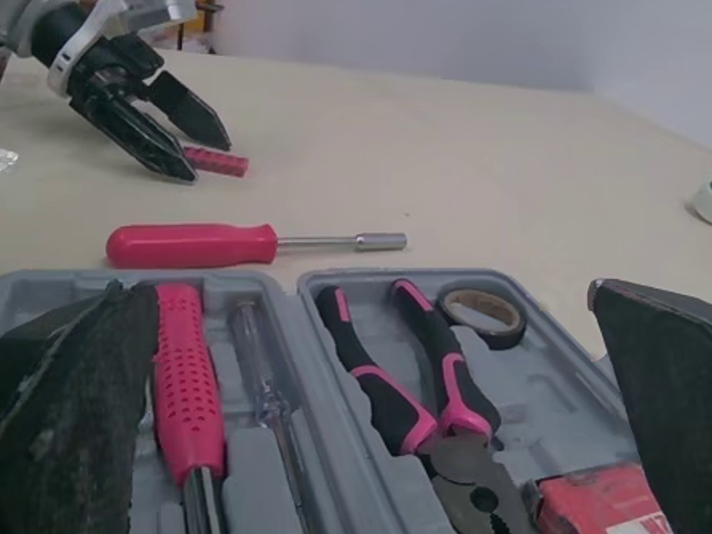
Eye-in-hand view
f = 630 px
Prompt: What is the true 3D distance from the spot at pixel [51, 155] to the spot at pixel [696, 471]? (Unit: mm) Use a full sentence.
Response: Measured in 3D, the distance from the spot at pixel [51, 155] to the spot at pixel [696, 471] is 405 millimetres.

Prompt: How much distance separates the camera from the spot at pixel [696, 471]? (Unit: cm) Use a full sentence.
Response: The distance from the camera to the spot at pixel [696, 471] is 7.5 centimetres.

